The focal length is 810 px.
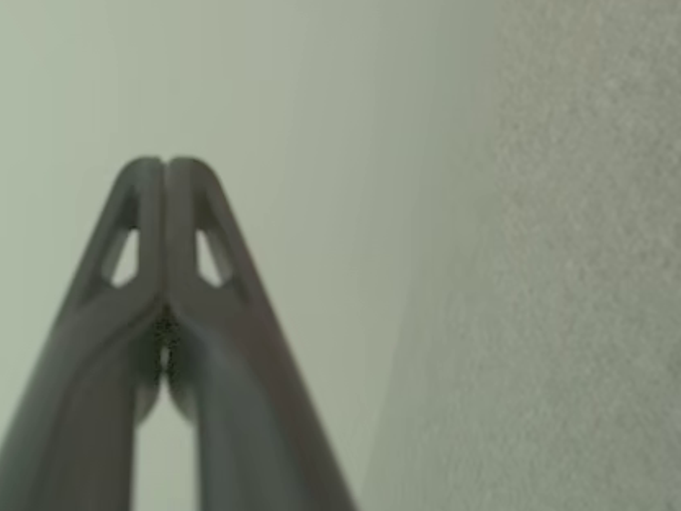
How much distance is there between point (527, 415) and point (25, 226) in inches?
25.33

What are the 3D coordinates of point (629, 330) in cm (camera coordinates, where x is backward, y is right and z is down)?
(-27.0, 8.6, 2.1)

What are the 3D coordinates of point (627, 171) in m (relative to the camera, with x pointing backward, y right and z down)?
(-0.268, 0.087, -0.027)

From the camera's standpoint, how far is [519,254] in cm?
34.8

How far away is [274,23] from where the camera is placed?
2.321ft

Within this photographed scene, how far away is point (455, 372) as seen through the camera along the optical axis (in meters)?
0.429

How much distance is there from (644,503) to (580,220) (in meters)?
0.090

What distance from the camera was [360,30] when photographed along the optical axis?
0.726 m

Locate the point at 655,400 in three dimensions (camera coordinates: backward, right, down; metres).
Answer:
(-0.258, 0.088, 0.040)

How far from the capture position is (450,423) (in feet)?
1.427

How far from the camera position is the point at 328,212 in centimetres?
87.5

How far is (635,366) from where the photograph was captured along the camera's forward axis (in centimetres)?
26.8

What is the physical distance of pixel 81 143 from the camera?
765mm

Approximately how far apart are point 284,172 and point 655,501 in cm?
60.7

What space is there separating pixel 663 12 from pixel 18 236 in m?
0.743

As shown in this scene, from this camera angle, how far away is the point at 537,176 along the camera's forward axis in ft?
1.087
